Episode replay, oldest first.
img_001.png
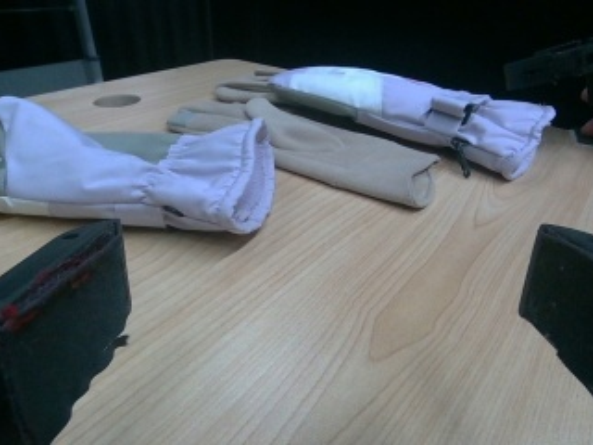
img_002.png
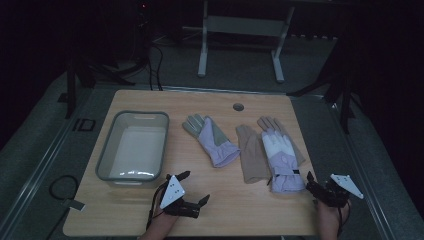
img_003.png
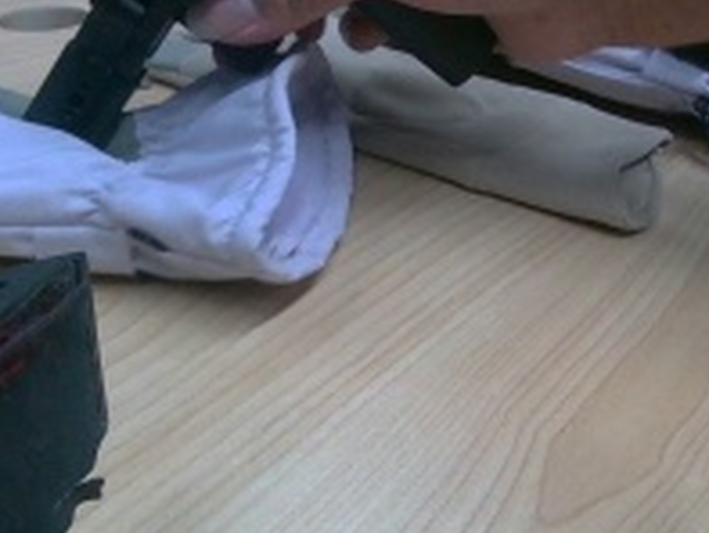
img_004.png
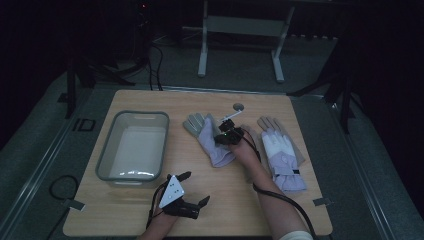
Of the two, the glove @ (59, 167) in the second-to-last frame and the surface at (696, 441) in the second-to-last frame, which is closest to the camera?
Pretty sure it's the surface at (696, 441) in the second-to-last frame.
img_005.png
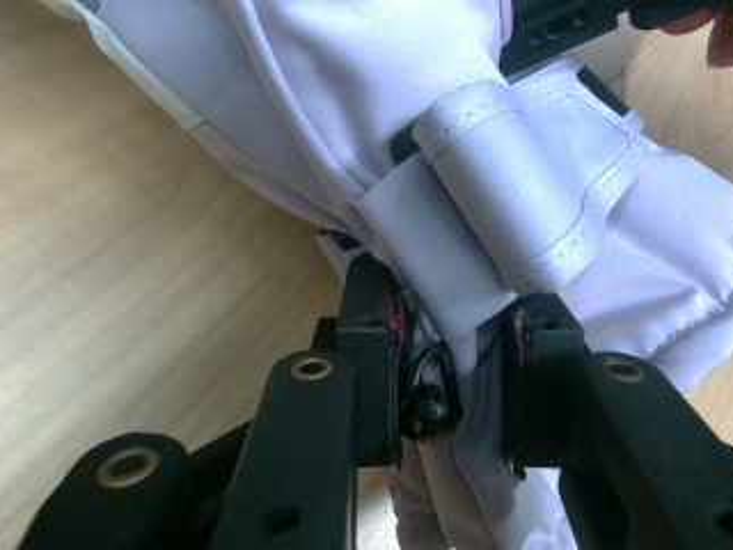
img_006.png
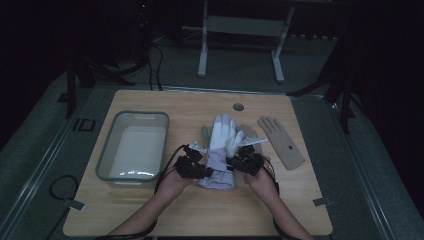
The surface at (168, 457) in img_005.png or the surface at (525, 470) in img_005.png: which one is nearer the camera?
Closer: the surface at (168, 457) in img_005.png
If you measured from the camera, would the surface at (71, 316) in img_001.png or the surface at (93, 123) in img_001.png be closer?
That's the surface at (71, 316) in img_001.png.
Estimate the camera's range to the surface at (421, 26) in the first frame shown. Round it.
About 53 centimetres.
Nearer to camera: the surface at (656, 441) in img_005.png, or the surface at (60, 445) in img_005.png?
That's the surface at (656, 441) in img_005.png.
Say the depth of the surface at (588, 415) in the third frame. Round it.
The camera is 19 centimetres from the surface at (588, 415) in the third frame.
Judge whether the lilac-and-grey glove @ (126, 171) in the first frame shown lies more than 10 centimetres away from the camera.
Yep
